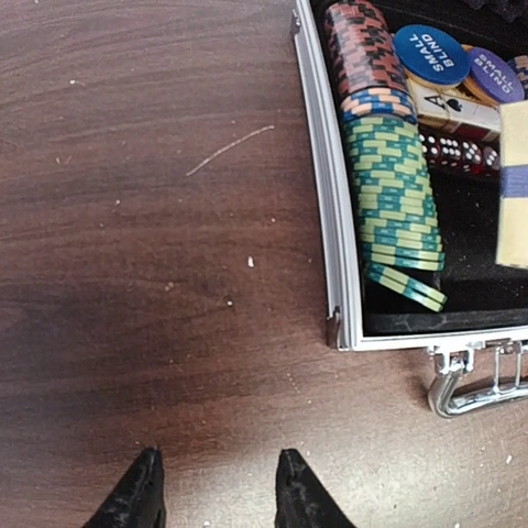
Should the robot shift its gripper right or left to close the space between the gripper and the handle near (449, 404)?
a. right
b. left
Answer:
a
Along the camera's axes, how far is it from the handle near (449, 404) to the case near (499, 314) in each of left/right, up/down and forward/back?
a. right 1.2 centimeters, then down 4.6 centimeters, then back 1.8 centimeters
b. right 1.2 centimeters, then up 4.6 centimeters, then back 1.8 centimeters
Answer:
b
